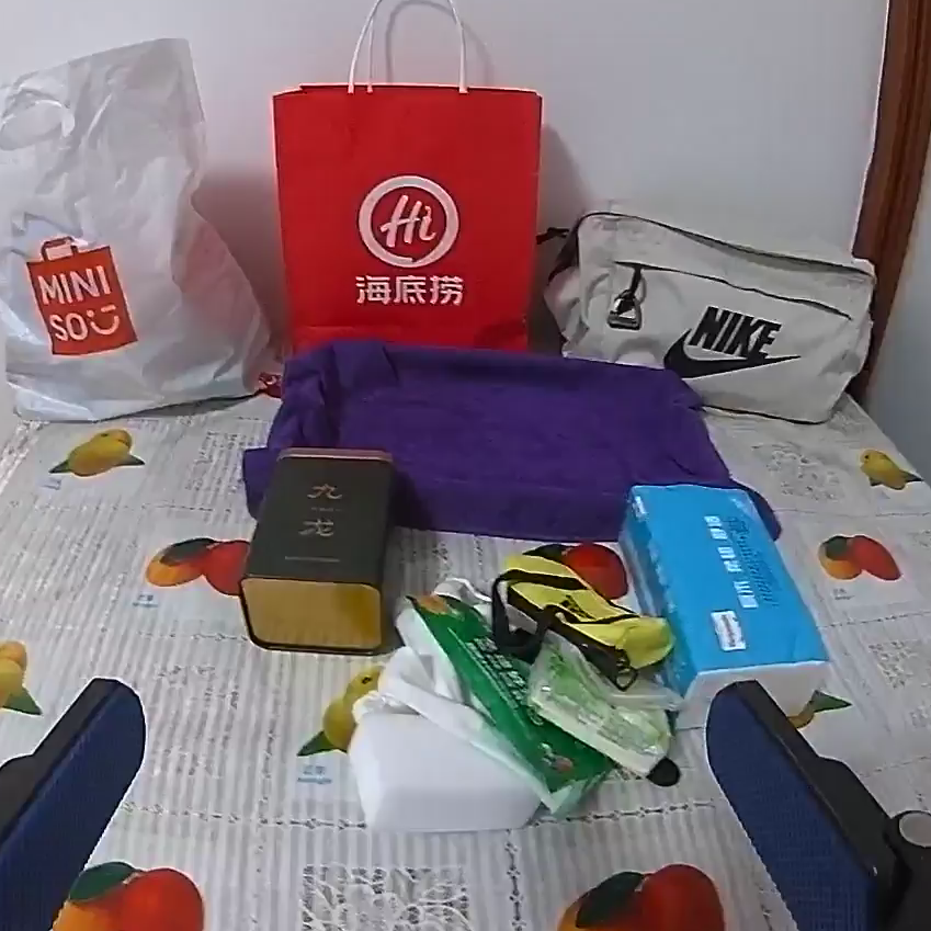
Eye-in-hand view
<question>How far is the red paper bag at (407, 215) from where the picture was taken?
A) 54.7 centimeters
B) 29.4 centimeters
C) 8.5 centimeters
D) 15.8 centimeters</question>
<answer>A</answer>
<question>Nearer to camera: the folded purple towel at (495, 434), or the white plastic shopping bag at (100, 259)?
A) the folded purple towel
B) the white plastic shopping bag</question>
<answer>B</answer>
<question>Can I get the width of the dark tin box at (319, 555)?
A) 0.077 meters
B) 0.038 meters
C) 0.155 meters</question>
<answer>A</answer>
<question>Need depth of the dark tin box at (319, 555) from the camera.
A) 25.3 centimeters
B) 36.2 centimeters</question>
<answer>B</answer>
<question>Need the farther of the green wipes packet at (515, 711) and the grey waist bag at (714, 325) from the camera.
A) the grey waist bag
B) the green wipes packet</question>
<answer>A</answer>
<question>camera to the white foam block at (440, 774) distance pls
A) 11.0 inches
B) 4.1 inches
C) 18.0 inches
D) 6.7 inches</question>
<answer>A</answer>
